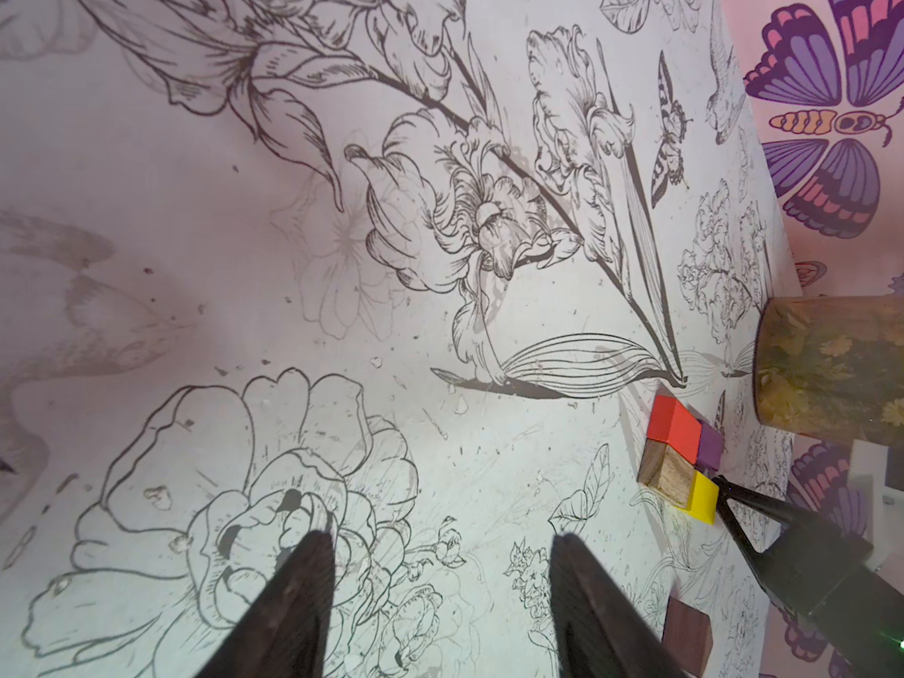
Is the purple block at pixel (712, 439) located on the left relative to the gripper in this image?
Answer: no
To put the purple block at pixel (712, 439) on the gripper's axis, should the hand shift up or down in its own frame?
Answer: down
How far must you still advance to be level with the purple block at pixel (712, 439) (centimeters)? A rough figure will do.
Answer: 22
